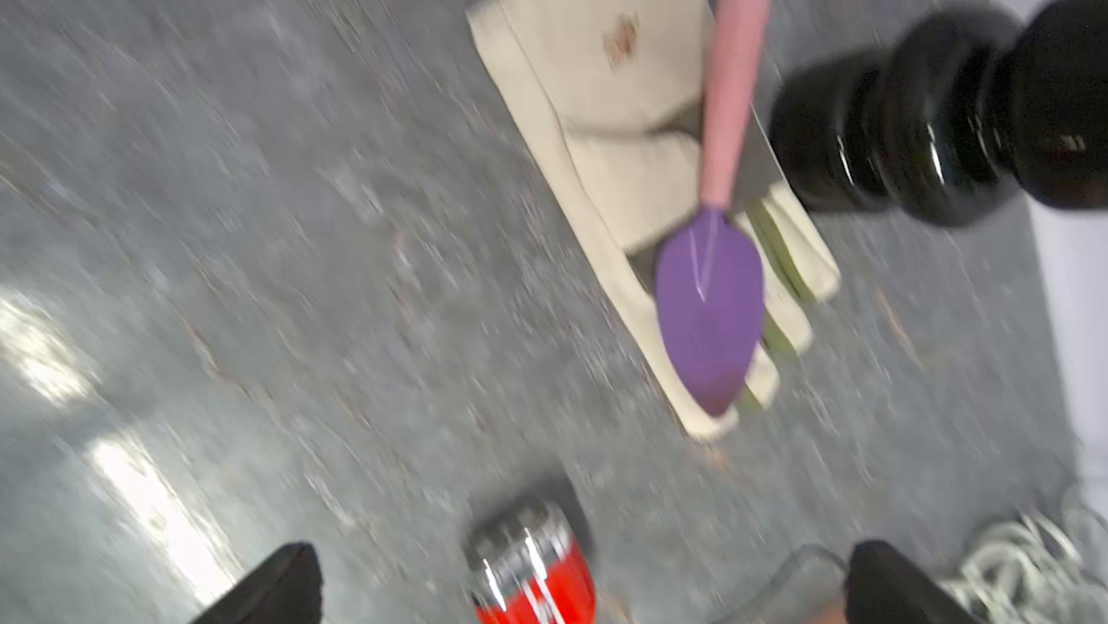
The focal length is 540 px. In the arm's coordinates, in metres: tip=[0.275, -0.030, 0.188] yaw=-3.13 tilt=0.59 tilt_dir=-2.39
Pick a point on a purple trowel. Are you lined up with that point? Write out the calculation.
Purple trowel: at (711, 263)
Spot straight below the gripper: (402, 355)
Gap right in the picture ≈ 0.167 m
Gap up in the picture ≈ 0.036 m
Picture right, in the arm's axes = (cos(yaw), sin(yaw)) = (cos(-3.13), sin(-3.13)) = (-1.000, -0.012)
Picture up, in the arm's axes = (-sin(yaw), cos(yaw)) = (0.012, -1.000)
Move = gap right · picture right + gap up · picture up = 0.167 · (-1.000, -0.012) + 0.036 · (0.012, -1.000) = (-0.167, -0.038) m
Goal = tip + move = (0.275, -0.030) + (-0.167, -0.038) = (0.108, -0.068) m
Length of the move = √((-0.167)² + (-0.038)²) = 0.171 m
Lined up (within 0.02 m)? 0.171 ≥ 0.02, so no
